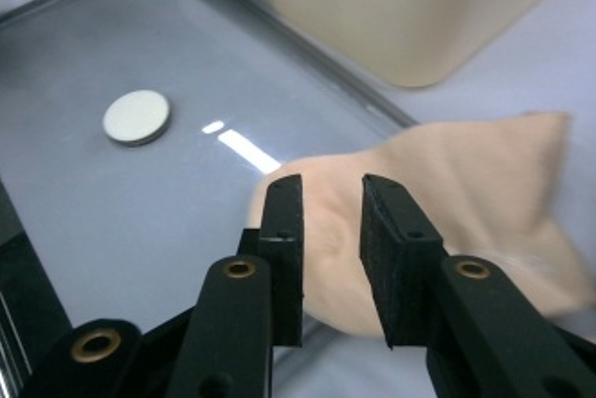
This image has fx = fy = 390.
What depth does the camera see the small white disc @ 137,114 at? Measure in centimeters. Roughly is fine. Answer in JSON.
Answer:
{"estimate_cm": 21}
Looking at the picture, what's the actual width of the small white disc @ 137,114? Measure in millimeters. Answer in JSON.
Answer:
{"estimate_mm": 34}
